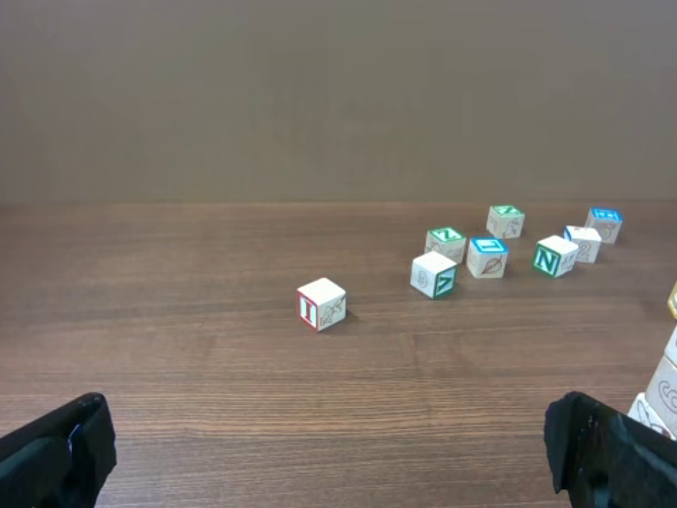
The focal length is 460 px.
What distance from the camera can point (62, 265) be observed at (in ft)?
1.55

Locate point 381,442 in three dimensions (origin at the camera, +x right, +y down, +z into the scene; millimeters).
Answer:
(28, 121, 292)

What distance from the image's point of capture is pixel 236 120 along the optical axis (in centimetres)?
57.2

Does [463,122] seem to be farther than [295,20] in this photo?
Yes

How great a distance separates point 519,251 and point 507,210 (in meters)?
0.05

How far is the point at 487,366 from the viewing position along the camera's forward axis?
35.4 centimetres

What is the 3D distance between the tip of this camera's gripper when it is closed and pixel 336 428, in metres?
0.22

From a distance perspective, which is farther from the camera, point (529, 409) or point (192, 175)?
point (192, 175)

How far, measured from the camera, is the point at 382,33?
52.9 centimetres

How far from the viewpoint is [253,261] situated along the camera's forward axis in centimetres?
48.6

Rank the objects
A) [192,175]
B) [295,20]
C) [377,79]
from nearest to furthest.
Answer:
[295,20] < [377,79] < [192,175]

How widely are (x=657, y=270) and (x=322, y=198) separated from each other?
1.318 feet

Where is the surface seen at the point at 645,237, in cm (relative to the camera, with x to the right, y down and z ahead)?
(36.8, -2.0, 54.5)

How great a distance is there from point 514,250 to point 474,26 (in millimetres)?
264

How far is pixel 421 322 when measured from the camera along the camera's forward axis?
15.75 inches

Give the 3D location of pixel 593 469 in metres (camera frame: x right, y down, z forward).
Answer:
(0.047, 0.039, 0.083)

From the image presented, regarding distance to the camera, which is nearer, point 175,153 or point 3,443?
point 3,443

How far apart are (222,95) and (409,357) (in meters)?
0.39

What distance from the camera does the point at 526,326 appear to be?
0.40 meters

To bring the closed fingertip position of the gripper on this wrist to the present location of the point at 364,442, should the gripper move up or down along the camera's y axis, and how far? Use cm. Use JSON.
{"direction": "down", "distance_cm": 8.6}

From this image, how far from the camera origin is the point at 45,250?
0.50 metres

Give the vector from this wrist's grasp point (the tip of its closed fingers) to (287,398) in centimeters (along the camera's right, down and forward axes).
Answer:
(-3.6, 6.8, 22.7)

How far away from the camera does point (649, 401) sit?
246 mm

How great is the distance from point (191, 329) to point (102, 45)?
363 mm

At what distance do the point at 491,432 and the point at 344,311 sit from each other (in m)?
0.15

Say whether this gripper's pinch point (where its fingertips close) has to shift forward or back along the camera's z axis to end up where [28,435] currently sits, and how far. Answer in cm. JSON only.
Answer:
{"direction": "back", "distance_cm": 2.3}

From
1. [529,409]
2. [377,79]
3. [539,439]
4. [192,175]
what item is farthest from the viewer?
[192,175]
